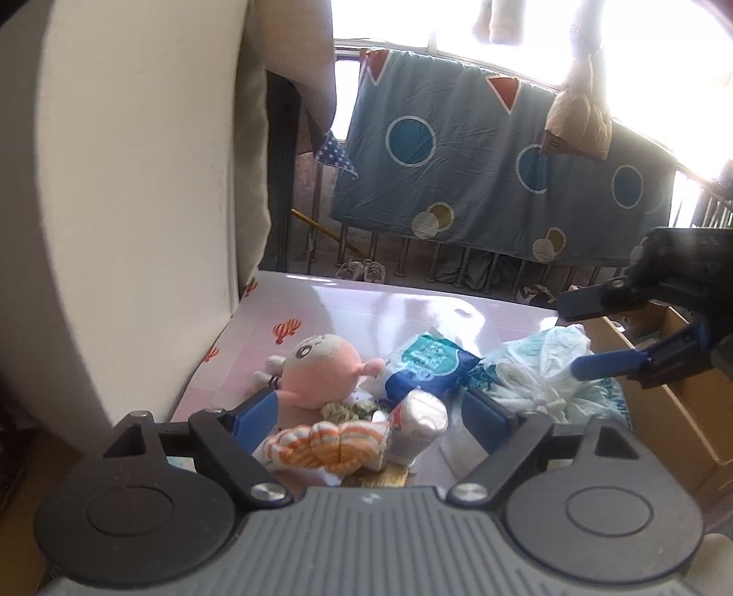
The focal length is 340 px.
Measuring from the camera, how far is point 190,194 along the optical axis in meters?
0.327

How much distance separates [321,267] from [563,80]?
1337mm

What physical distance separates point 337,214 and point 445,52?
3.120 feet

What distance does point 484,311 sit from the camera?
61.1 centimetres

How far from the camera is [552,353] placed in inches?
13.32

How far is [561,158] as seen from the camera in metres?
1.264

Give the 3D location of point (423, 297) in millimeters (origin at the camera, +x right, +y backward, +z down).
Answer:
(97, -625, -26)

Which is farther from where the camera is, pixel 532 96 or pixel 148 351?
pixel 532 96

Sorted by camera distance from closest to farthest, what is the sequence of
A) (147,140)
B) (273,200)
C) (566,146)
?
1. (147,140)
2. (273,200)
3. (566,146)

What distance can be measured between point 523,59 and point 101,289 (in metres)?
1.756

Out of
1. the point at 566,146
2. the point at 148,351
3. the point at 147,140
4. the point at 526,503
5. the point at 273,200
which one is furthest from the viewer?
the point at 566,146

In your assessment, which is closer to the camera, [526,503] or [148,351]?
[526,503]

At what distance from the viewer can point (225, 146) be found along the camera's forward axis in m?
0.378

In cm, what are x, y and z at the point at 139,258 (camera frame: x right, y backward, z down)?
(-21.2, -26.1, -4.8)

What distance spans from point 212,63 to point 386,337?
0.445m

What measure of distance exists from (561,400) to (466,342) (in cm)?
24.0

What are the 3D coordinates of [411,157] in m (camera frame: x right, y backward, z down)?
(0.180, -1.372, -0.664)

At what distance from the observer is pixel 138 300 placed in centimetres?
26.9

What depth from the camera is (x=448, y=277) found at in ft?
5.547

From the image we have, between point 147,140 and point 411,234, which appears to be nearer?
point 147,140

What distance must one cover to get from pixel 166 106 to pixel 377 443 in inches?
14.12

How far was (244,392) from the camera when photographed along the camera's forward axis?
0.385 m

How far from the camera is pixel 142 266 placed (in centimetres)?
26.7
